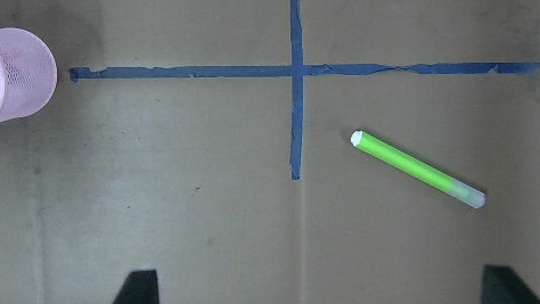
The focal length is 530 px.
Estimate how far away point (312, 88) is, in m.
0.483
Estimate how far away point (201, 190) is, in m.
0.493
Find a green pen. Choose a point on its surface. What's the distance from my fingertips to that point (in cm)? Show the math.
Where the fingertips would meet: at (317, 283), depth ≈ 16.0 cm
Green pen: at (362, 140), depth ≈ 47.4 cm
Forward = object depth - fingertip depth = 47.4 - 16.0 = 31.4 cm
Right of the fingertips ≈ 6.2 cm
Down from the fingertips ≈ -1.0 cm
Straight-line distance = √(forward² + right² + down²) = √(31.4² + 6.2² + (-1.0)²) = 32.0 cm
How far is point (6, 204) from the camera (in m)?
0.496
